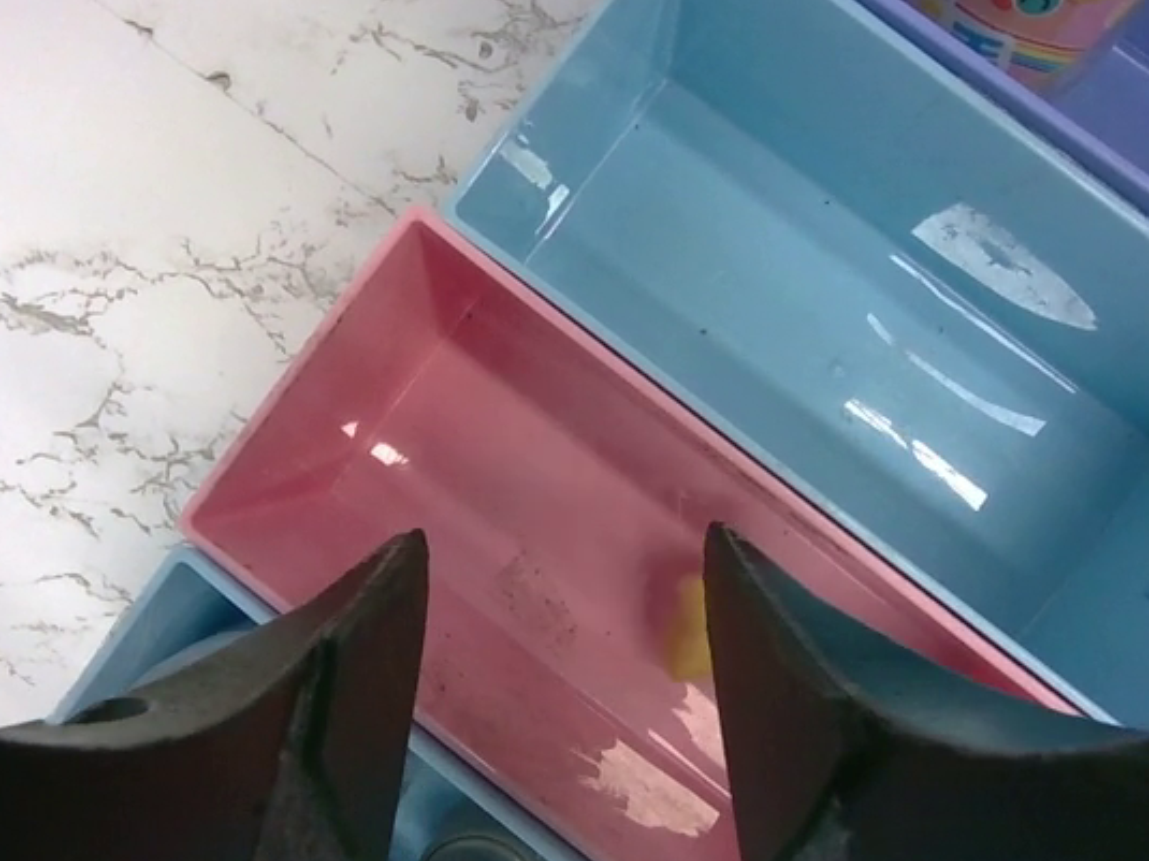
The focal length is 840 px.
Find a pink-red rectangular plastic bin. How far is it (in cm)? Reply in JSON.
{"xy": [447, 409], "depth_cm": 21.8}
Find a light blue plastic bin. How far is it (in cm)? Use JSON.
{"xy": [939, 329], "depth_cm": 21.1}
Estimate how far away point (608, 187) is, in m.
0.21
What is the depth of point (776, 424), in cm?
21.3
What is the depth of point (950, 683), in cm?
8.1
